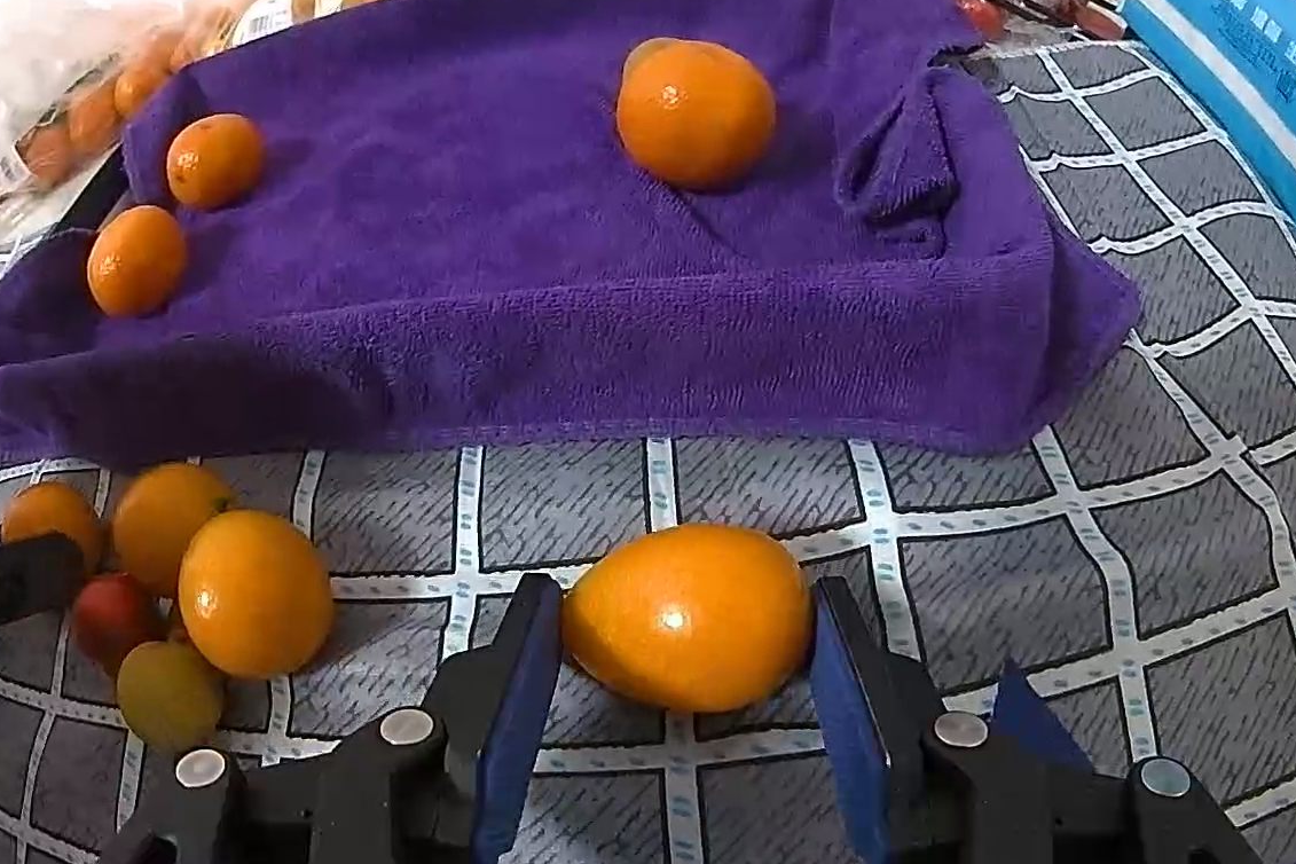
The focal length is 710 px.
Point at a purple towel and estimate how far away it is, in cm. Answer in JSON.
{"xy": [450, 258], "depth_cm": 18.9}
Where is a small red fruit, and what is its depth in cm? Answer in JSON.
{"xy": [112, 615], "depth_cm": 11.6}
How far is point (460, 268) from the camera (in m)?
0.186
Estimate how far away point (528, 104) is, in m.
0.233
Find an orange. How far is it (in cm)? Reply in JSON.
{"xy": [692, 615], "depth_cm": 10.4}
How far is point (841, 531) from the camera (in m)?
0.131
